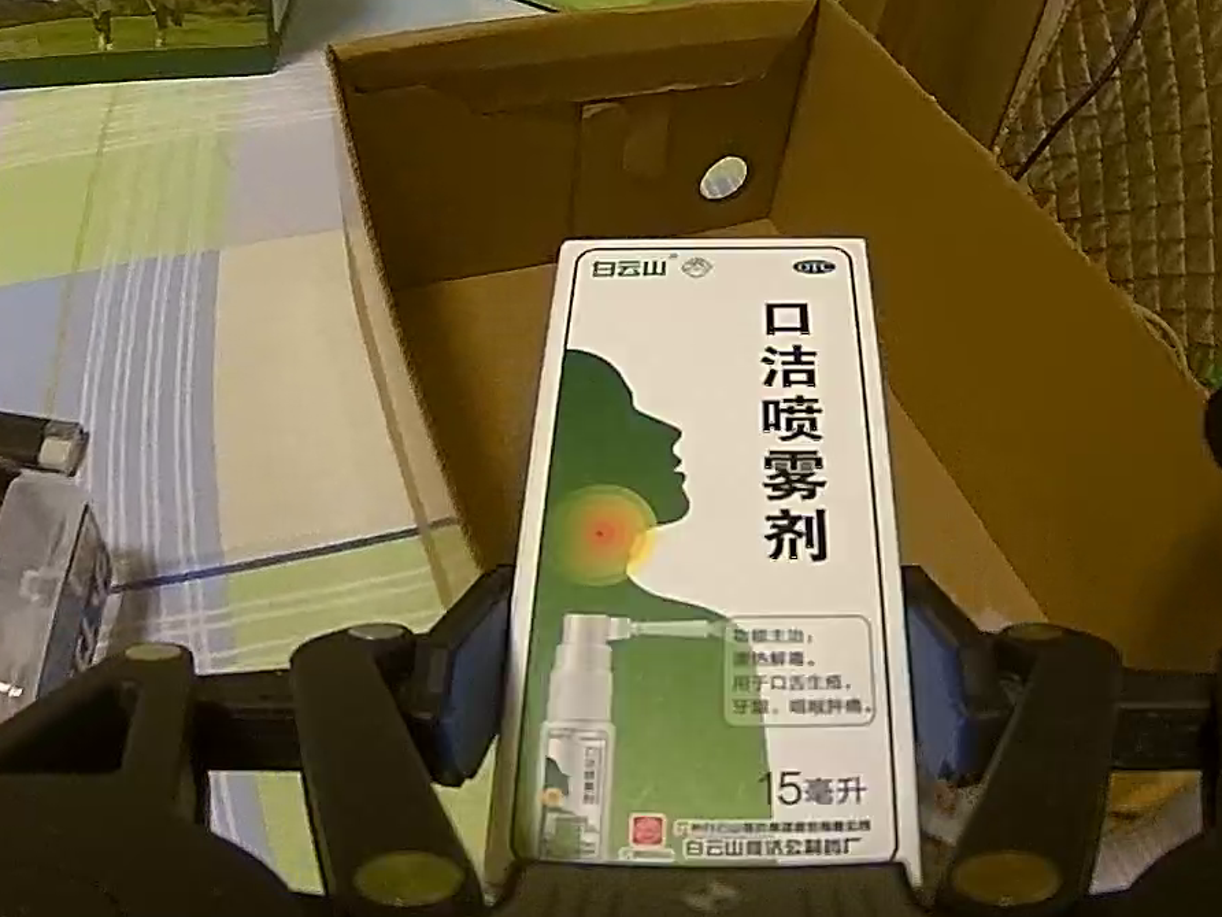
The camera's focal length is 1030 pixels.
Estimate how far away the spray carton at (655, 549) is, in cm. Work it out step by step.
Real size ≈ 5.3 cm
Endpoints: (520, 543), (899, 562)
Size in the image = √((899 - 520)² + (562 - 543)²) = 379 px
Depth = focal length × real size / size in the image = 1030 × 5.3 / 379 = 14.4 cm
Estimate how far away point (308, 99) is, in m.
0.53
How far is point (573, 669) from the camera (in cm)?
12.8
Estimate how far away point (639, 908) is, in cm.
5.8
